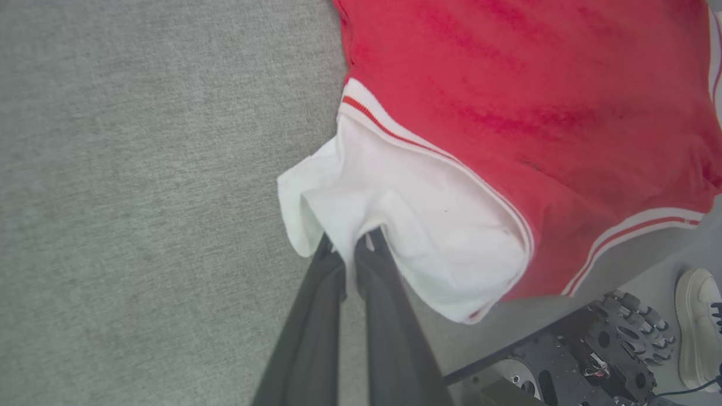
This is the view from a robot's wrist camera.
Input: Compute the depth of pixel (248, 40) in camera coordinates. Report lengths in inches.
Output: 5.4 inches.
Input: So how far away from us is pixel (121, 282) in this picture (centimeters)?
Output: 12.4 centimeters.
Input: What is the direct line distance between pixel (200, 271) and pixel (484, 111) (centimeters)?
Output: 16.8 centimeters.
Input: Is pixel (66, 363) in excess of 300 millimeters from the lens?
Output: No.
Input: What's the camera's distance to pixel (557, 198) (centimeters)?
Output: 15.9 centimeters.
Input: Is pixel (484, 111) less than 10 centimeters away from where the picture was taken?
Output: No.
